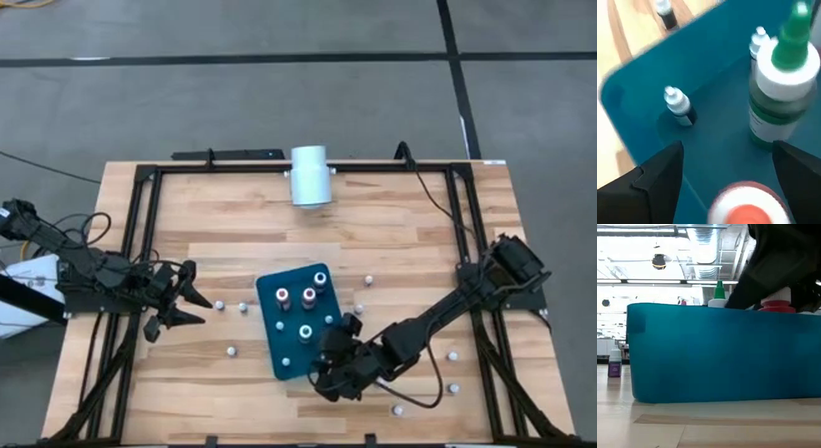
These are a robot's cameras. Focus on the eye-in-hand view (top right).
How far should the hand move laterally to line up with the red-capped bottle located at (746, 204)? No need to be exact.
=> I'd say 2 mm to the right.
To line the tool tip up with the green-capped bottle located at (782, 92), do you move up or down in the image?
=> I'd say up.
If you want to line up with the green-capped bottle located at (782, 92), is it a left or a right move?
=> Looks like right.
